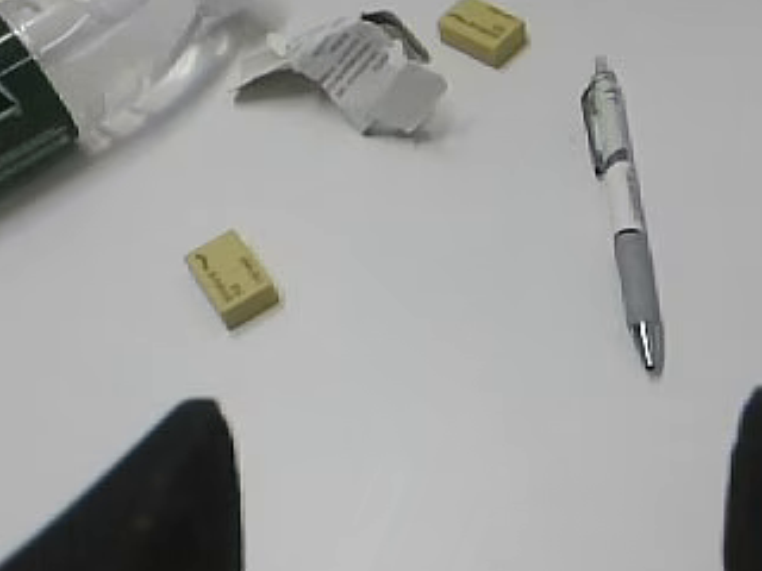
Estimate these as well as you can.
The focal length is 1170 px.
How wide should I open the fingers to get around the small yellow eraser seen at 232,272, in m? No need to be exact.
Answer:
Probably around 0.02 meters.
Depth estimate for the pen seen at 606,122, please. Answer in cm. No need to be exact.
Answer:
It's about 45 centimeters away.
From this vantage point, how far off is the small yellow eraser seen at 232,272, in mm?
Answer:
Around 420 millimeters.
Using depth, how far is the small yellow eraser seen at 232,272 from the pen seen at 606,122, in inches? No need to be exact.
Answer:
I get 6 inches.
